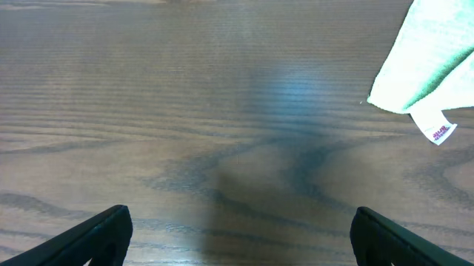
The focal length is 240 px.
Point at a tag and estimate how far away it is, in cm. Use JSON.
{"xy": [437, 128], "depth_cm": 20.9}
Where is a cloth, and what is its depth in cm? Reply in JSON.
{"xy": [425, 77], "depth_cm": 22.9}
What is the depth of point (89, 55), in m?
0.263
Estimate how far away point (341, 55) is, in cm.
24.5
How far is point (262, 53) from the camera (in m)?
0.251
